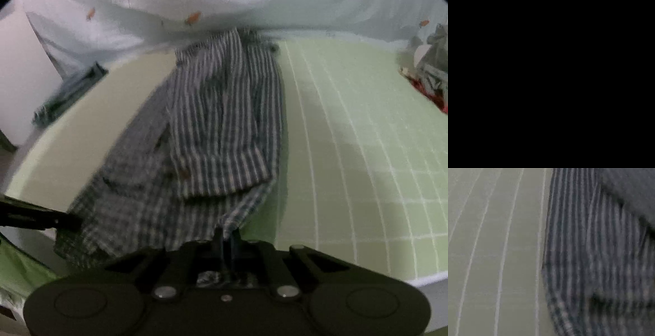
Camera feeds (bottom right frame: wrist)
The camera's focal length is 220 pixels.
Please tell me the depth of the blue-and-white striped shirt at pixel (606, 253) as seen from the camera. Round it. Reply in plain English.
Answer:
24 centimeters, roughly.
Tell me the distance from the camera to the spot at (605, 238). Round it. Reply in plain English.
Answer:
Looks like 25 centimeters.
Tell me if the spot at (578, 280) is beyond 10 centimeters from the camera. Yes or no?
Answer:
Yes
